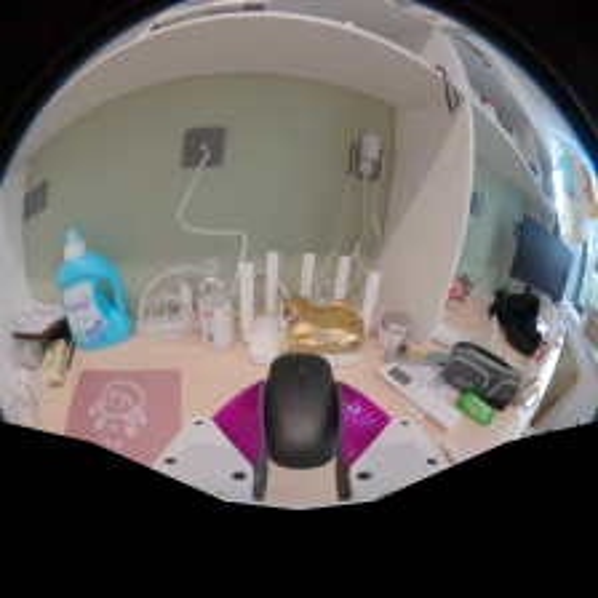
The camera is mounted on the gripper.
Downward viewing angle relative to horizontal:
28 degrees
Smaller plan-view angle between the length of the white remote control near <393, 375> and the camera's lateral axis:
53 degrees
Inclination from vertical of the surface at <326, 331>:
30 degrees
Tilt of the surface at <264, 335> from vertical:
87 degrees
